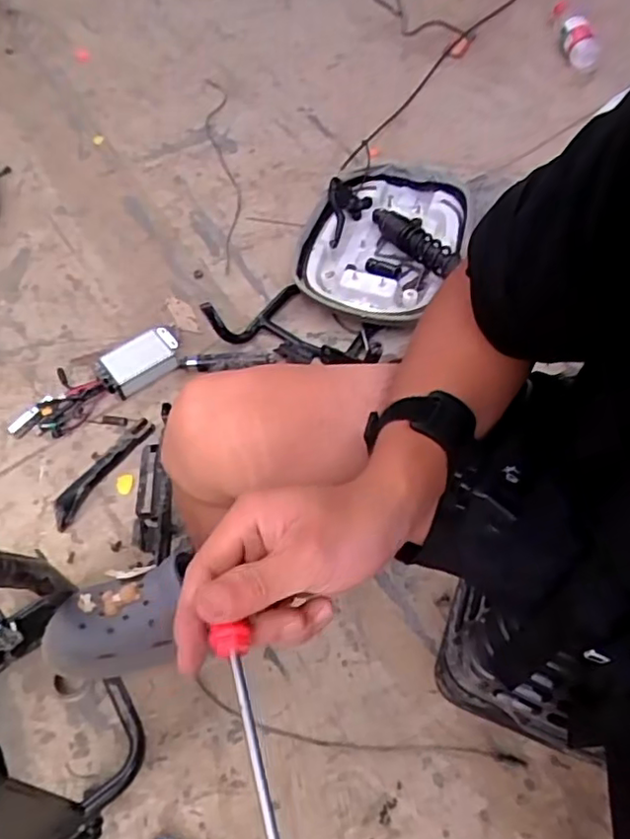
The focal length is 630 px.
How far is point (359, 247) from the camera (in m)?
1.10
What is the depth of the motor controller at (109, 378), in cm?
98.5
